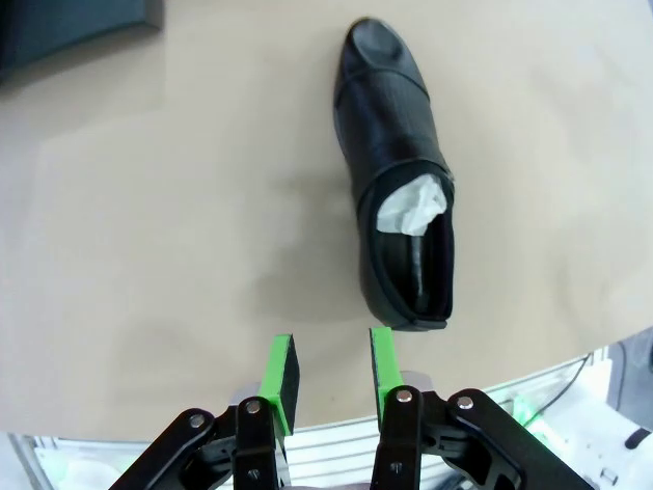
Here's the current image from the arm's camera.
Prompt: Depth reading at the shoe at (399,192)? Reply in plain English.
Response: The shoe at (399,192) lies at roughly 0.25 m from the camera.

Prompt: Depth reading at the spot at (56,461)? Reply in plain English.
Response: The spot at (56,461) lies at roughly 0.45 m from the camera.

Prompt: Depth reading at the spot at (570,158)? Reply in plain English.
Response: The spot at (570,158) lies at roughly 0.36 m from the camera.

